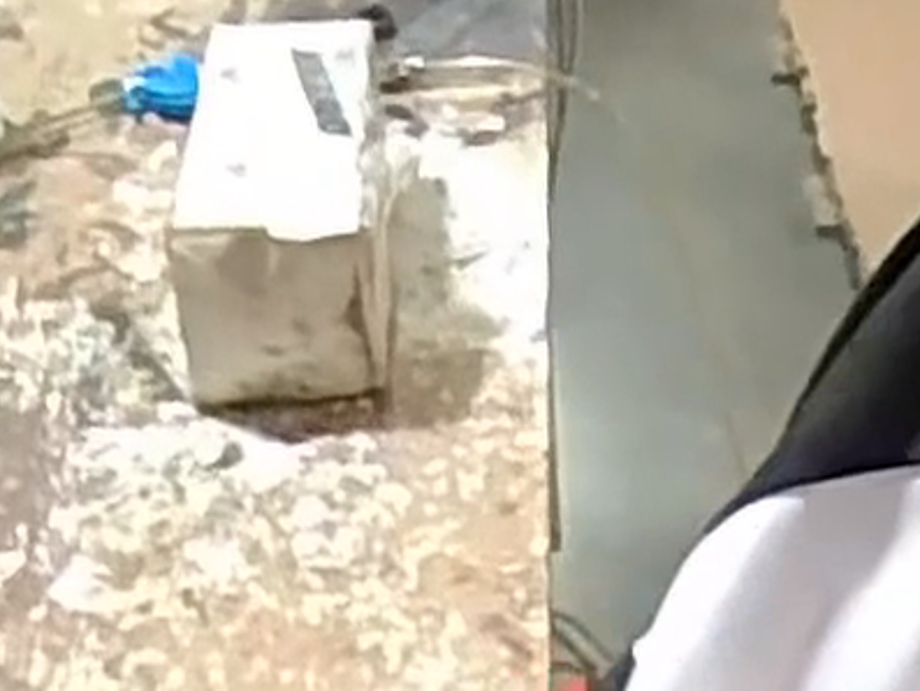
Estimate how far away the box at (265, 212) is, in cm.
95.6
